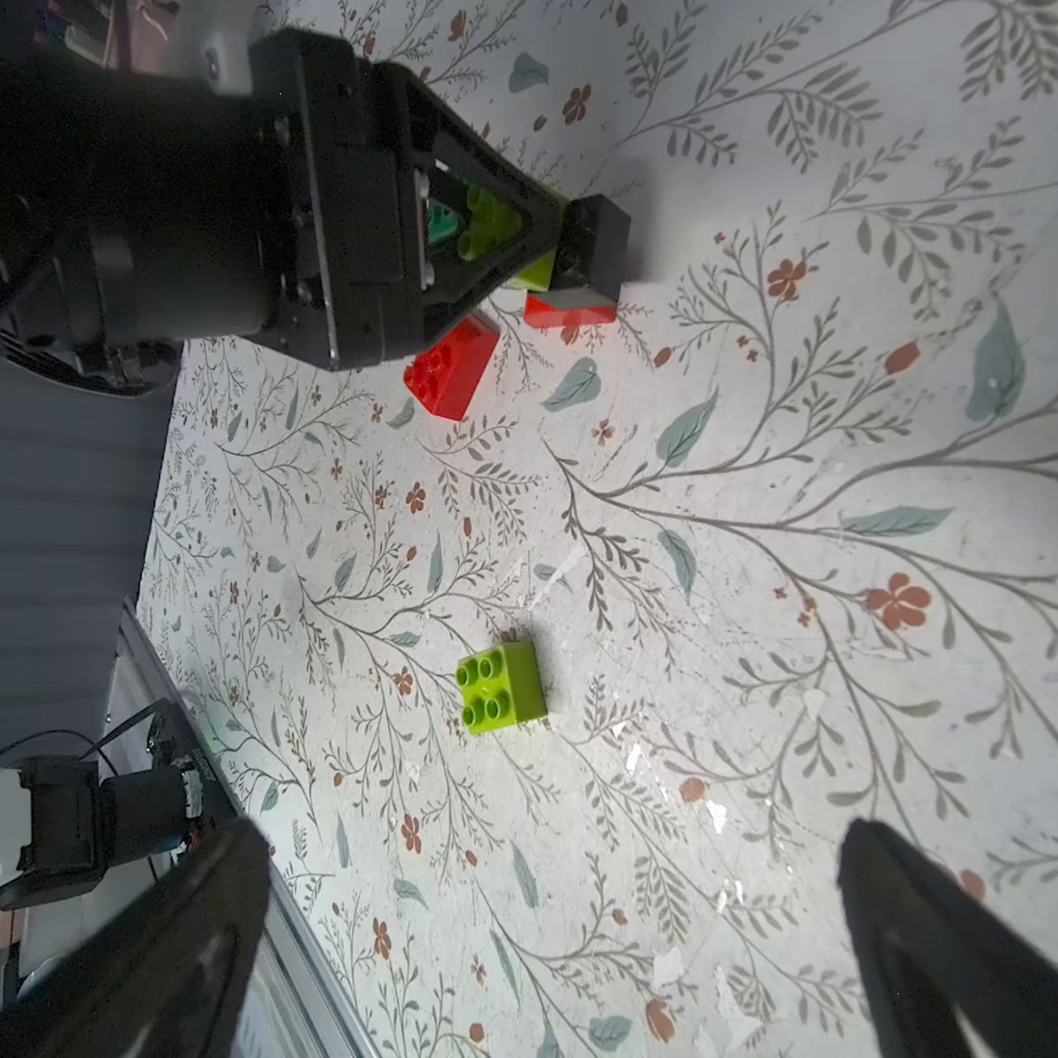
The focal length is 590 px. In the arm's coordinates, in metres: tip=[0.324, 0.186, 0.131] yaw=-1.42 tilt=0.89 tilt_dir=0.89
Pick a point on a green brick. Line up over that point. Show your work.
Green brick: pixel (502, 674)
Spot straight below the gripper: (815, 737)
Offset right in the image ≈ -0.125 m
Offset up in the image ≈ 0.011 m
Image right, in the arm's axes = (cos(yaw), sin(yaw)) = (cos(-1.42), sin(-1.42)) = (0.150, -0.989)
Image up, in the arm's axes = (-sin(yaw), cos(yaw)) = (0.989, 0.150)
Move = offset right × image right + offset up × image up = -0.125 × (0.150, -0.989) + 0.011 × (0.989, 0.150) = (-0.008, 0.125) m
Goal = tip + move = (0.324, 0.186) + (-0.008, 0.125) = (0.316, 0.311) m
Distance to move = √((-0.008)² + 0.125²) = 0.125 m
Lined up before moving (within 0.02 m)? 0.125 ≥ 0.02, so no
